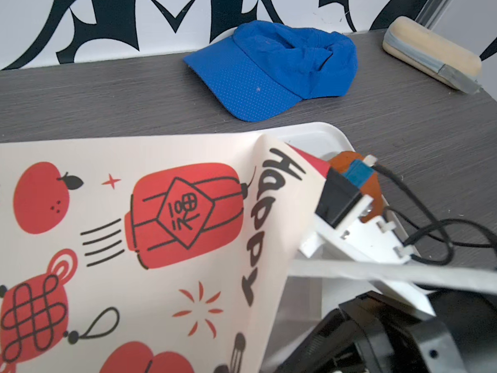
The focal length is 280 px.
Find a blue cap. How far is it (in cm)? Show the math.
Location: (276, 65)
Edge pixels: (259, 20), (287, 109)
Size in the image = √((287 - 259)² + (109 - 20)²) = 93 px
Actual size ≈ 14.2 cm
Depth = focal length · actual size / size in the image = 280 · 14.2 / 93 = 42.8 cm
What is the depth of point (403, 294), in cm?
13.5
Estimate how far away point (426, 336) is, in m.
0.11
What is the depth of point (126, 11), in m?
0.41
